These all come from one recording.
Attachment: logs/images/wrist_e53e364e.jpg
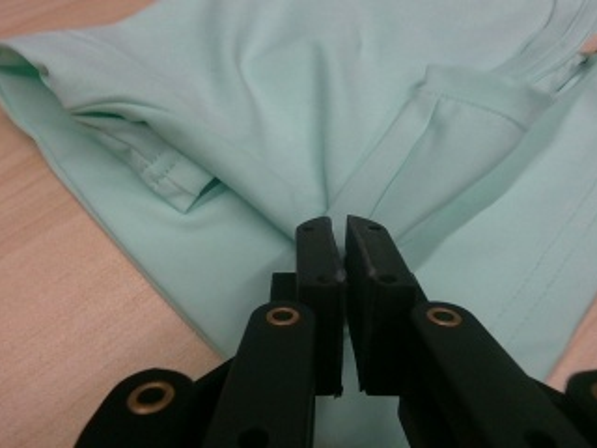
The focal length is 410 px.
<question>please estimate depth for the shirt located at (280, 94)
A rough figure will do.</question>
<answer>15 cm</answer>
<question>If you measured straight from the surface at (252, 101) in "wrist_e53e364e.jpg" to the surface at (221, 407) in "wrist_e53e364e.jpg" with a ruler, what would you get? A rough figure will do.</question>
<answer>12 cm</answer>
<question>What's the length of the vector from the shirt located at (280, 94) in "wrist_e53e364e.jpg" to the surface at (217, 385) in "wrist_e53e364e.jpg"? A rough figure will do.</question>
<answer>12 cm</answer>
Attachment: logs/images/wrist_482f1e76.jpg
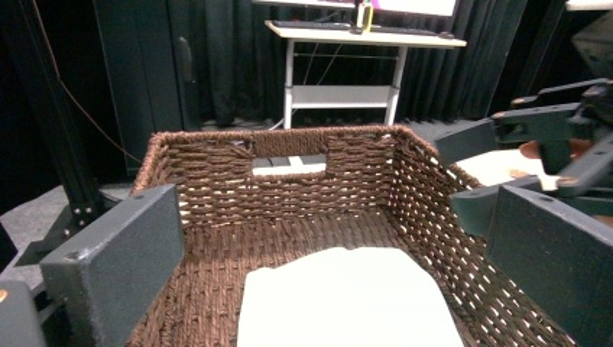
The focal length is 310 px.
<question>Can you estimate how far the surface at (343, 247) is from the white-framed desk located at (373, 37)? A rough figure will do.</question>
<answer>151 cm</answer>
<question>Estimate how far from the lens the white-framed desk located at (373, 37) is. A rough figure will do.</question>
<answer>161 cm</answer>
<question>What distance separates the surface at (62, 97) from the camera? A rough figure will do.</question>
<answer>109 cm</answer>
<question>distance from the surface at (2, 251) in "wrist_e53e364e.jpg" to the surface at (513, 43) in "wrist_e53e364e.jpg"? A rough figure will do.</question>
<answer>21 cm</answer>
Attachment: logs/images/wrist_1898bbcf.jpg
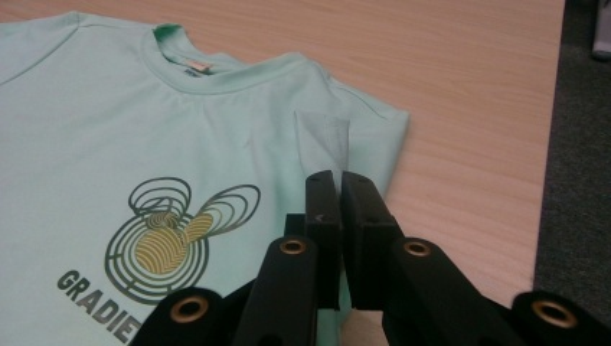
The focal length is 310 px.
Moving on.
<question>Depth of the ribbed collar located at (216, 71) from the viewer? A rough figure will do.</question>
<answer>22 cm</answer>
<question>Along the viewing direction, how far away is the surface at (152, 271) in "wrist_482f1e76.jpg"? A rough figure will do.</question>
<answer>8 cm</answer>
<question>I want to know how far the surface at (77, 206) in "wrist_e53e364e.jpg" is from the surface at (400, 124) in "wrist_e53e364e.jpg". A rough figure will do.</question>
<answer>11 cm</answer>
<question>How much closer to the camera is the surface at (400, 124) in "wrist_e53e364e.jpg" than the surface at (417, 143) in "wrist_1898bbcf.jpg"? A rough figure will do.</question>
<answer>3 cm</answer>
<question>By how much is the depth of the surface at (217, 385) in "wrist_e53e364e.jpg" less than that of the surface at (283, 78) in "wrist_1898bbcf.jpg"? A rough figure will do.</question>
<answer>14 cm</answer>
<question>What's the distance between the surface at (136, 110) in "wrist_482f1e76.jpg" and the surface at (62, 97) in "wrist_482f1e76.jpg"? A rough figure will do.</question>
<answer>27 cm</answer>
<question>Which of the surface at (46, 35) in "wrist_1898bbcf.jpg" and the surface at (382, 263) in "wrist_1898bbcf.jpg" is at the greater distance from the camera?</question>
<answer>the surface at (46, 35) in "wrist_1898bbcf.jpg"</answer>
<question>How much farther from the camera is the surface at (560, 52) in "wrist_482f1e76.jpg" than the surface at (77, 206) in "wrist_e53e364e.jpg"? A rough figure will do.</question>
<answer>129 cm</answer>
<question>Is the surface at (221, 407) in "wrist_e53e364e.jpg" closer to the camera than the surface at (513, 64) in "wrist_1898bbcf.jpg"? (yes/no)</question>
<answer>yes</answer>
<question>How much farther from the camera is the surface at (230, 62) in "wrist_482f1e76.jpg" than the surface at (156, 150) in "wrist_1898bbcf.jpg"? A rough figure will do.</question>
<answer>193 cm</answer>
